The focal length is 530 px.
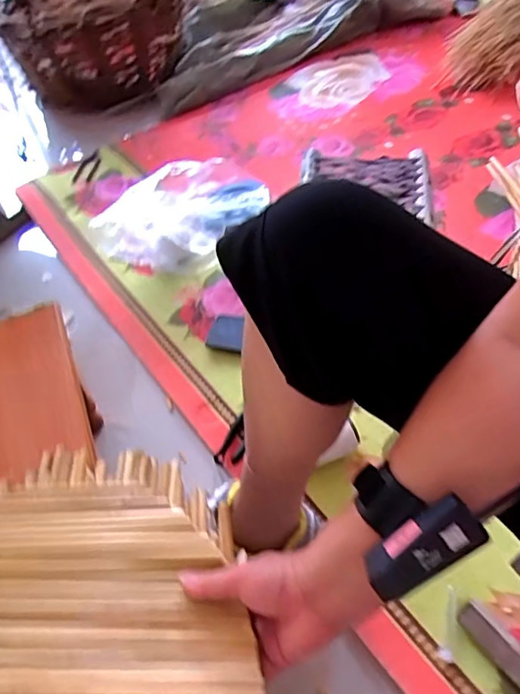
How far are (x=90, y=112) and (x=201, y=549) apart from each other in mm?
1290

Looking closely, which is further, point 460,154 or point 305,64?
point 305,64

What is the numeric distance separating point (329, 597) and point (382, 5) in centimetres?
181.9

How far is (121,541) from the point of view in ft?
1.475

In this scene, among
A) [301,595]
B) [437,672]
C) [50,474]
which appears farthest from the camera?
[437,672]

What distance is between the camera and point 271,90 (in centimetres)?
138.6

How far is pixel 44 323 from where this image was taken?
2.185ft

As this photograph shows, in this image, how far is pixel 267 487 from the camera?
0.558 m

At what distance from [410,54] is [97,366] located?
4.030ft

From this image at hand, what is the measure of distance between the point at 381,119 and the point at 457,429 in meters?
1.171

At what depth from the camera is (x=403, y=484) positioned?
34.6cm

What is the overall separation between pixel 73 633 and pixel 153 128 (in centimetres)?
121.2

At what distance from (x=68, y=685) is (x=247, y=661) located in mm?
133

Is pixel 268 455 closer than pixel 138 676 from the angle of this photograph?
No

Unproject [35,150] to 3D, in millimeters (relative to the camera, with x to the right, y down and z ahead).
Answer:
(-537, -470, 1257)

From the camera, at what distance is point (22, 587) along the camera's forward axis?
431 millimetres

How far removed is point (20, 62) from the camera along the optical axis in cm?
129.8

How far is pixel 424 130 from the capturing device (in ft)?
4.127

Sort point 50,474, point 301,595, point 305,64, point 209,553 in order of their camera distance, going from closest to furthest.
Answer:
point 301,595 < point 209,553 < point 50,474 < point 305,64

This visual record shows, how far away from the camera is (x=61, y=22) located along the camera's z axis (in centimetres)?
124.5

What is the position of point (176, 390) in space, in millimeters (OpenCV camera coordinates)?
(-133, 69, 839)

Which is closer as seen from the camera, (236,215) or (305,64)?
(236,215)

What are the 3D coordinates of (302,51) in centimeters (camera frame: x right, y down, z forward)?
(12.1, -83.6, 149.2)
